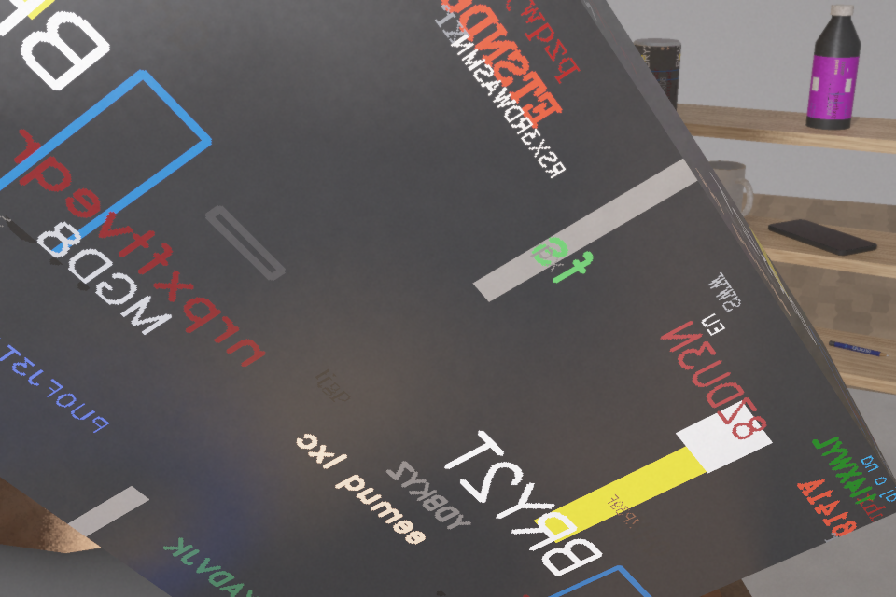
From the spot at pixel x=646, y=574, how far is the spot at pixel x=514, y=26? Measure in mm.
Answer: 135 millimetres
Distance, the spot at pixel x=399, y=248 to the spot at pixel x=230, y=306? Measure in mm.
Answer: 34 millimetres
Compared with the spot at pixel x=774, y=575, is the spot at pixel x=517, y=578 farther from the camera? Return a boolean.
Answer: false
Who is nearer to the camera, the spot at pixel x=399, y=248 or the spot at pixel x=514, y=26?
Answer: the spot at pixel x=514, y=26
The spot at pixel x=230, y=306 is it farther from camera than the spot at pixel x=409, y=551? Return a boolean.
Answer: false
